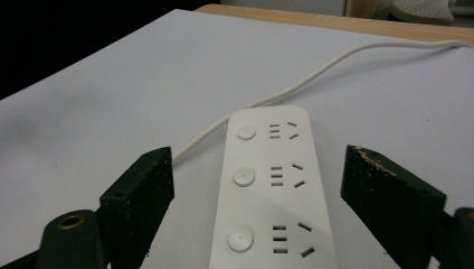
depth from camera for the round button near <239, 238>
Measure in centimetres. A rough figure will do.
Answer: 14
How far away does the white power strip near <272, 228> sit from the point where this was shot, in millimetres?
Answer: 140
